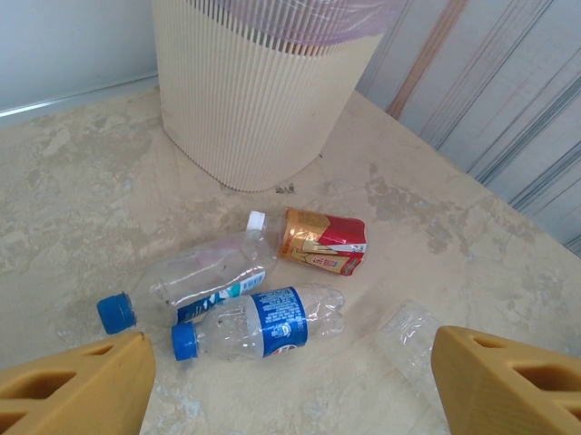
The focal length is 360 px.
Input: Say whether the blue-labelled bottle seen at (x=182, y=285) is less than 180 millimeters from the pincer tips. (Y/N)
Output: N.
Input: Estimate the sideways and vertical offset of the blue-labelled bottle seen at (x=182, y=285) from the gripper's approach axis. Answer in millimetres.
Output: left 91; down 116
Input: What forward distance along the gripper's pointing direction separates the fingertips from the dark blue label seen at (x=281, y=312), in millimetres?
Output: 171
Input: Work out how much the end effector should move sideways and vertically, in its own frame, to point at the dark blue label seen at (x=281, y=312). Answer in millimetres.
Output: left 6; down 140
